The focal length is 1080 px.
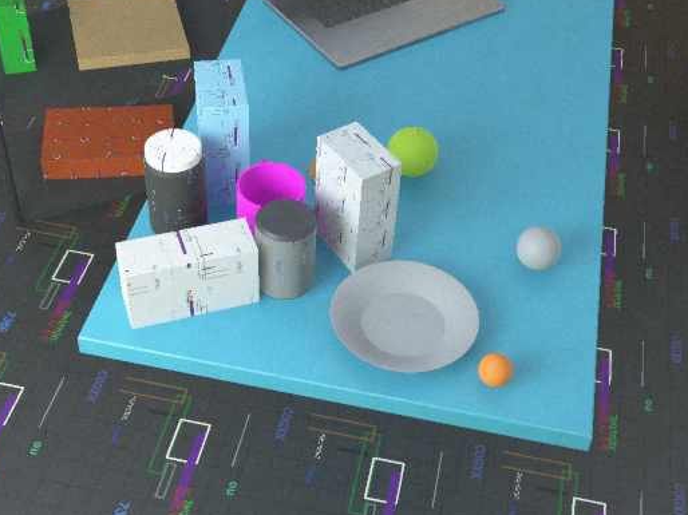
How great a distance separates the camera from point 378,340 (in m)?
1.303

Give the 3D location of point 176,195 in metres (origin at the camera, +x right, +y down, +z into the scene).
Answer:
(-0.209, -0.077, 1.345)

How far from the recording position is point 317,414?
83.87 inches

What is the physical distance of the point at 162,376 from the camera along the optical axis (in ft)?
7.139

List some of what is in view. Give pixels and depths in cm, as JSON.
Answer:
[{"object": "can", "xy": [285, 248], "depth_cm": 127.7}, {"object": "ball", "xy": [538, 248], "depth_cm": 136.7}, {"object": "box", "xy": [356, 195], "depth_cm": 129.6}]

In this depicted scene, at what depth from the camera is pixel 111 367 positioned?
2186mm

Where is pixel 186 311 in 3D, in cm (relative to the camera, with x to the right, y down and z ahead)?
(-19.0, 6.5, 130.9)

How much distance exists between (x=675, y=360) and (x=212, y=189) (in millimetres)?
1248

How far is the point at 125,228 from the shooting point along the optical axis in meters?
2.470

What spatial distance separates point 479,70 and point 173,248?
2.202 feet

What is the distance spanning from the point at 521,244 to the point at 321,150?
0.931ft

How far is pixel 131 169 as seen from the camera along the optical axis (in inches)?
100.60

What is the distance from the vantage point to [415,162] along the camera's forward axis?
148.0 cm

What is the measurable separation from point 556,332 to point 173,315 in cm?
46.9

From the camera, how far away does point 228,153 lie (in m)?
1.398
